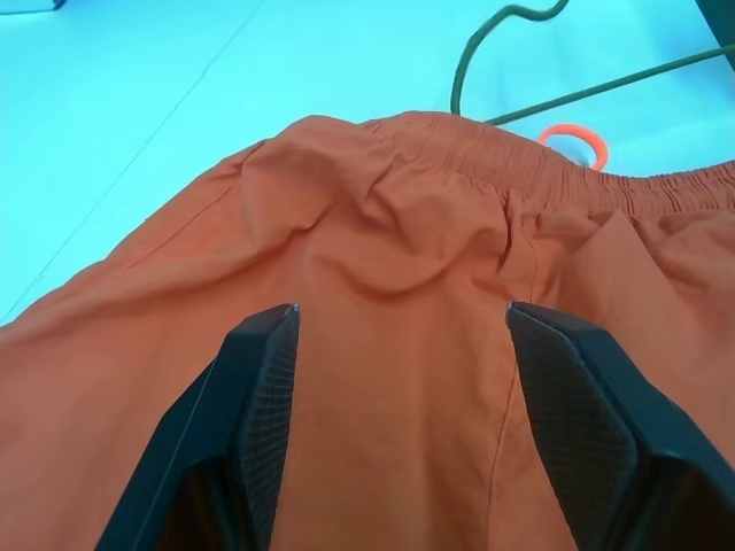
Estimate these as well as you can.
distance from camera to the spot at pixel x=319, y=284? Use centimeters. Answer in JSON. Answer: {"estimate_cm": 20.3}
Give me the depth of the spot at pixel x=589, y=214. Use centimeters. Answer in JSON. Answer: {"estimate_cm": 21.6}
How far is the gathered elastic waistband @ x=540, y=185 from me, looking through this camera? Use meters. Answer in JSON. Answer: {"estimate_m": 0.214}
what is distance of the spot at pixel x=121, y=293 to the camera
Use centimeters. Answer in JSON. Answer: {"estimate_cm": 20.3}
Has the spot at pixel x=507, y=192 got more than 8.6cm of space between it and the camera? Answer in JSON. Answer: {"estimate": true}
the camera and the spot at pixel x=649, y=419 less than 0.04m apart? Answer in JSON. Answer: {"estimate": false}
